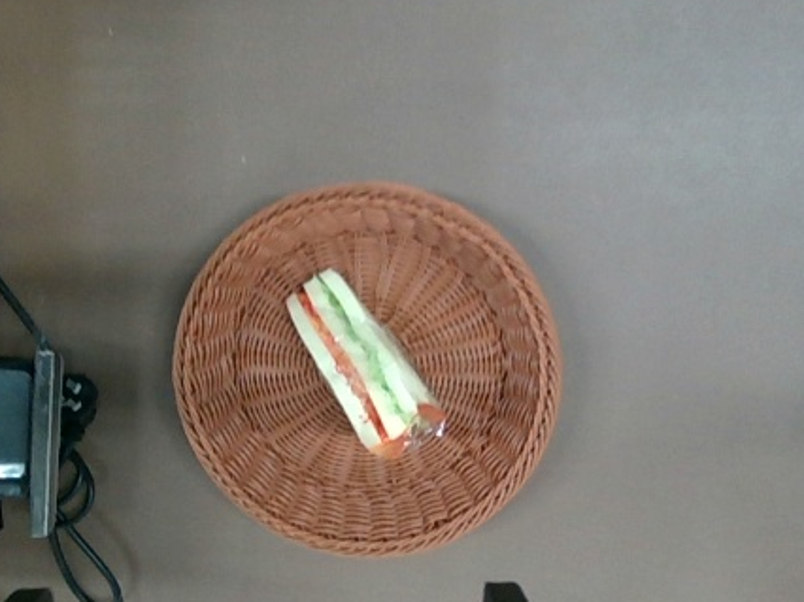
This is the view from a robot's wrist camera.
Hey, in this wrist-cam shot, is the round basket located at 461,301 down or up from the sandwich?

Up.

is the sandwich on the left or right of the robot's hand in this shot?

Right.

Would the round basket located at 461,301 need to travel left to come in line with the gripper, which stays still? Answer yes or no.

Yes.

